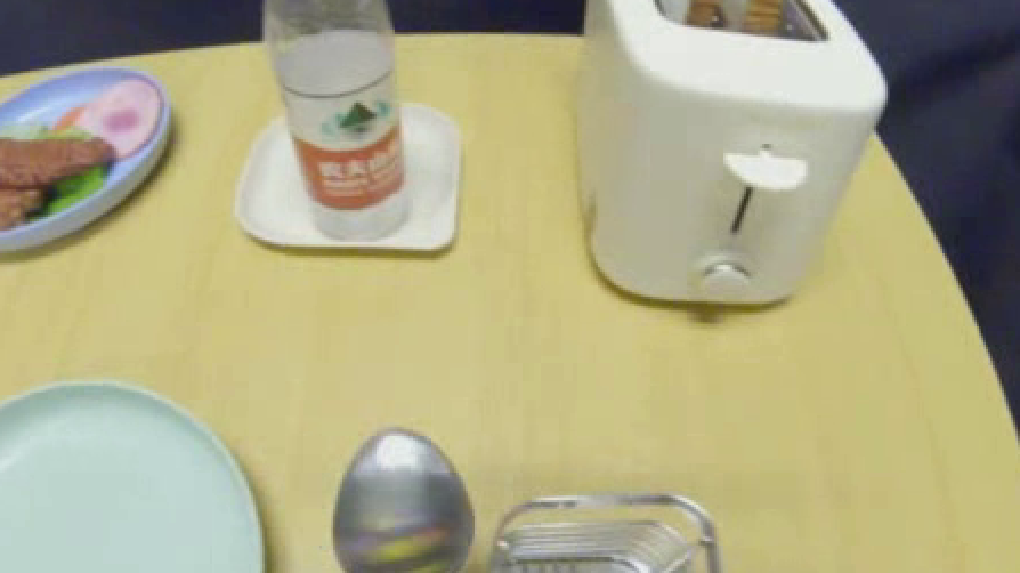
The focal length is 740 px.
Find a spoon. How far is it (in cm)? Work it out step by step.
Location: (400, 501)
Endpoints: (336, 557), (468, 557)
Apparent size = 468 - 336 = 132 px
True size ≈ 3.0 cm
Distance from the camera = focal length · true size / apparent size = 740 · 3.0 / 132 = 16.8 cm
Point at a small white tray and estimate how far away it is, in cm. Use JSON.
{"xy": [268, 199], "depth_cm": 46.4}
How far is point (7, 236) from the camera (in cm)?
42.5
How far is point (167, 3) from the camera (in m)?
0.648
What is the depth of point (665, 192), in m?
0.314
